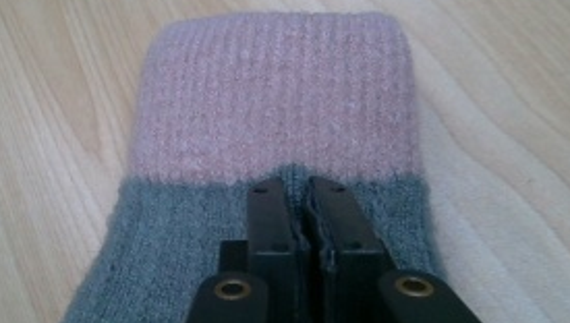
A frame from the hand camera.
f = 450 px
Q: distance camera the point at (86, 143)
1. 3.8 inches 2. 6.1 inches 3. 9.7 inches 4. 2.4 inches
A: 2
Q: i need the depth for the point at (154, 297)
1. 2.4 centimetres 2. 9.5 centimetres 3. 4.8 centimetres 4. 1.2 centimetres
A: 2
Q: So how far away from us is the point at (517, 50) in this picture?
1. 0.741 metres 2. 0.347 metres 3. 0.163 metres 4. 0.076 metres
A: 3
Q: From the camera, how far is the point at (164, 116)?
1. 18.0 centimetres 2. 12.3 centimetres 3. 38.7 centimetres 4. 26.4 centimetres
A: 2
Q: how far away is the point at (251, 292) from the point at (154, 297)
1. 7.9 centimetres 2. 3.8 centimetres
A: 2
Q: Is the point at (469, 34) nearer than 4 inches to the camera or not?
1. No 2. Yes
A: 1
